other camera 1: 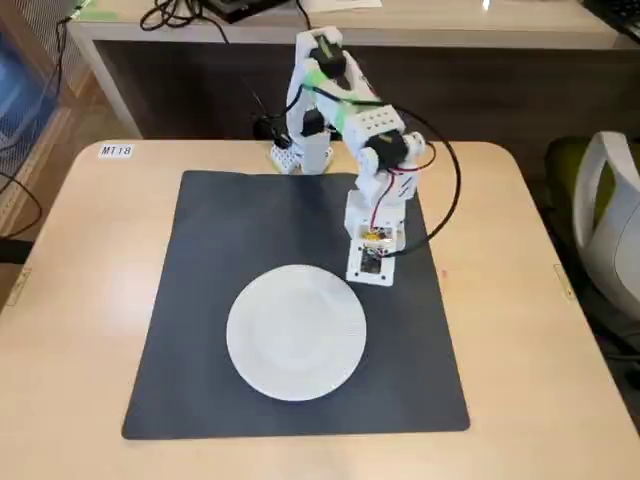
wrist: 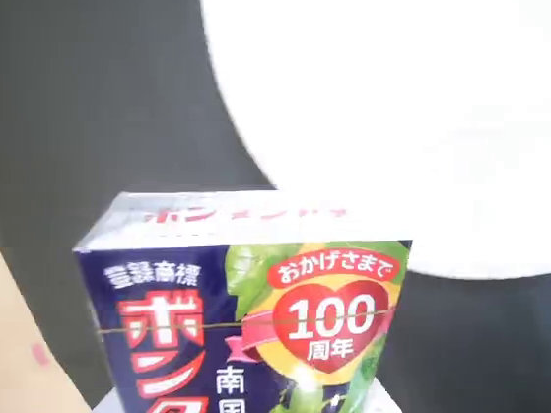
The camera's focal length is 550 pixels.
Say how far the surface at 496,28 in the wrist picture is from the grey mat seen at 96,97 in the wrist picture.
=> Approximately 13.4 centimeters.
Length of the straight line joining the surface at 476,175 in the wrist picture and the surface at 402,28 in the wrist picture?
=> About 5.2 centimeters apart.
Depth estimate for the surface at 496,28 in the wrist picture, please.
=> 14.7 centimeters or so.
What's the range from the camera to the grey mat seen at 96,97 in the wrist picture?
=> Somewhere near 17.4 centimeters.
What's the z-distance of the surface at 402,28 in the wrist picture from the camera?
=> That's 15.3 centimeters.
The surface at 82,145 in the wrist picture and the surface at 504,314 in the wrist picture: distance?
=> They're about 16.2 centimeters apart.
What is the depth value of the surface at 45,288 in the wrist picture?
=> Roughly 20.0 centimeters from the viewpoint.
